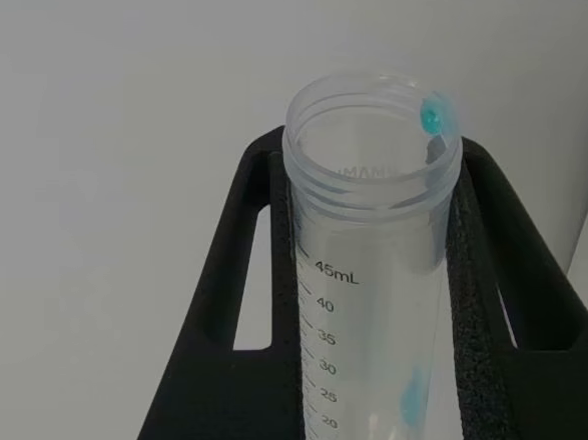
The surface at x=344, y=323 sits 4.8 inches from the camera.
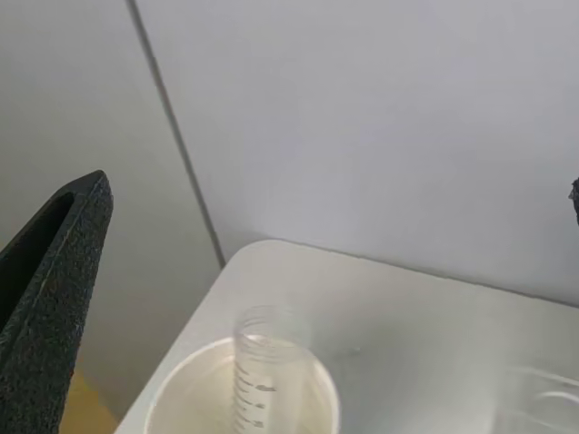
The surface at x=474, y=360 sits 13.7 inches from the camera.
